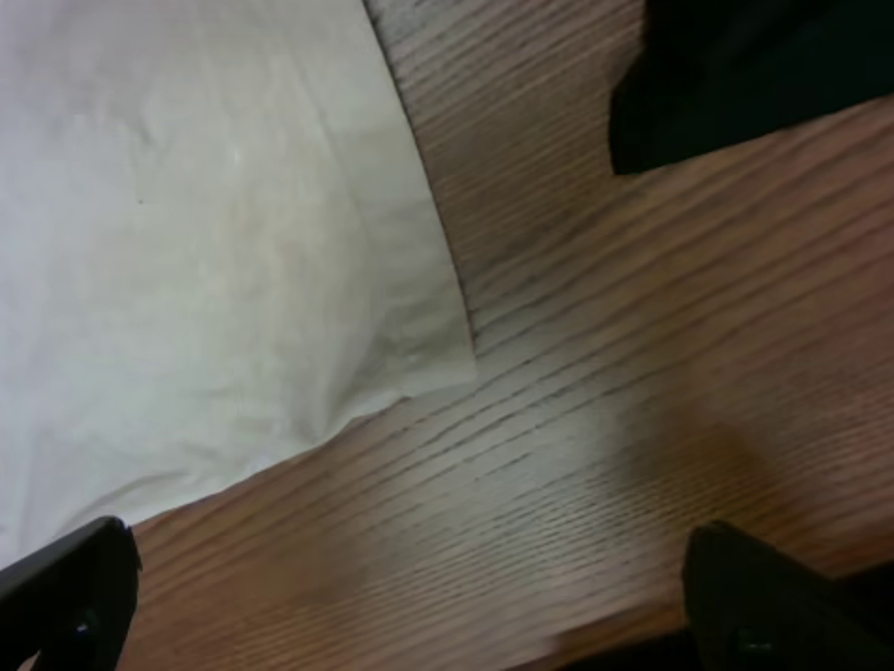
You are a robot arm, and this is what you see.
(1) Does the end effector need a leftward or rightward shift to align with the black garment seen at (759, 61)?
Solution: right
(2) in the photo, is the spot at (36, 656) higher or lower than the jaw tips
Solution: lower
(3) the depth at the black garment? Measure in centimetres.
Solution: 18.5 centimeters
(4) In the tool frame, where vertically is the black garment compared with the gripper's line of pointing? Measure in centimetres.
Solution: up 6.9 centimeters
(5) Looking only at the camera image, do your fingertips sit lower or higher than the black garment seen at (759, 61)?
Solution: lower
